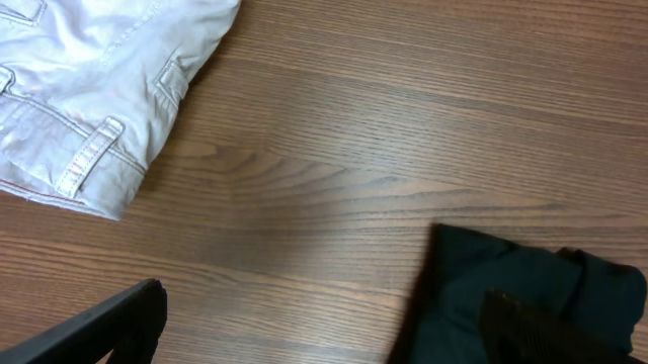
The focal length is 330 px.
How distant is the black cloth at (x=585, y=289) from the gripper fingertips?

It's 13 inches.

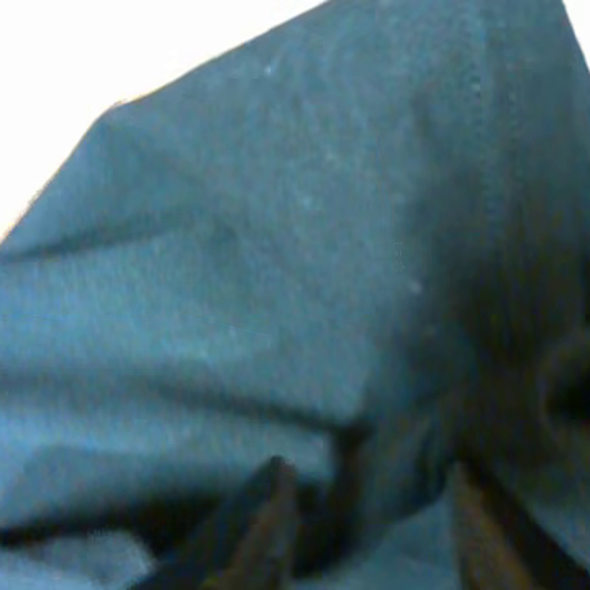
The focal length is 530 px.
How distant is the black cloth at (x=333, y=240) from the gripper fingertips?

It's 2 inches.

